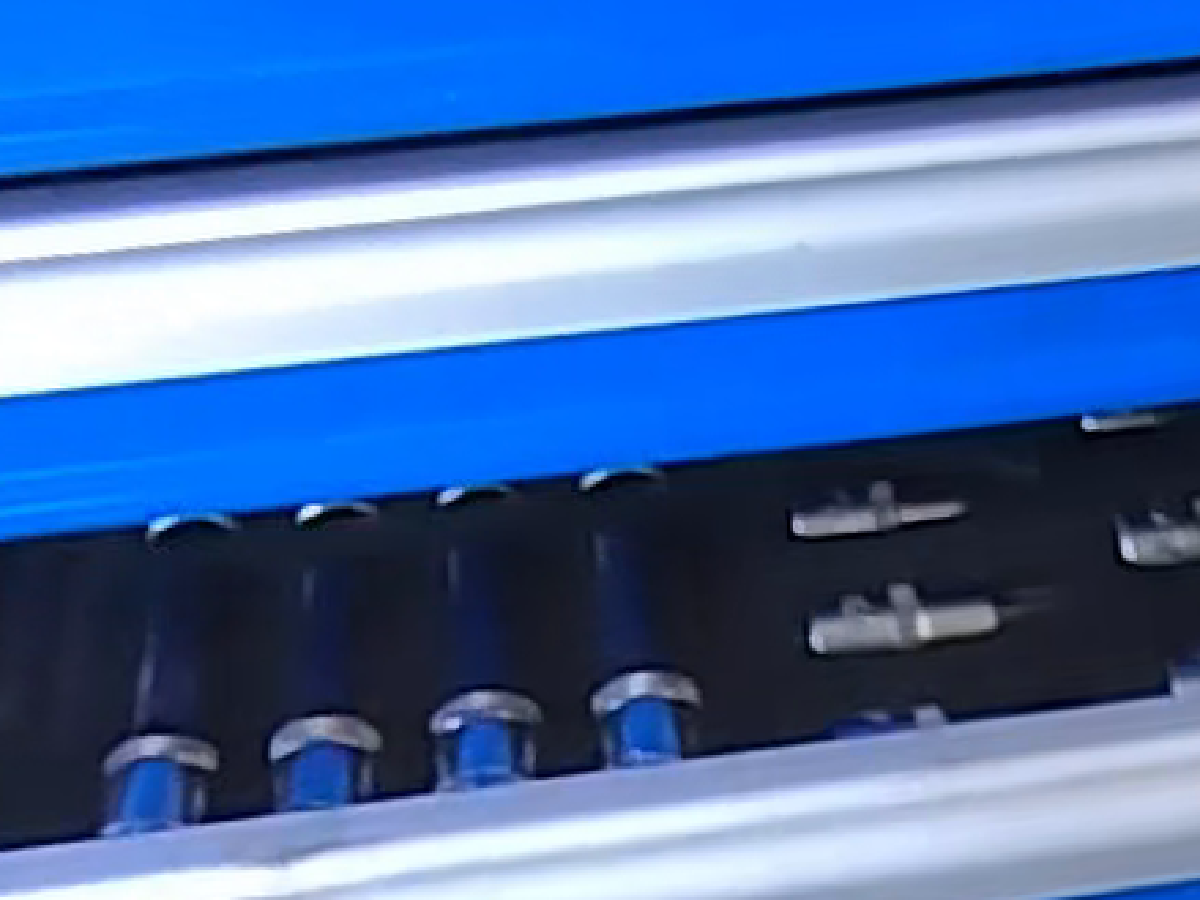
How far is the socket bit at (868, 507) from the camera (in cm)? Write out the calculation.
Opposite edges: (788, 525), (965, 500)
Actual size ≈ 3.9 cm
Size in pixels = √((965 - 788)² + (525 - 500)²) = 179 px
Focal length ≈ 1860 px
Depth = focal length × actual size / size in pixels = 1860 × 3.9 / 179 = 40.5 cm
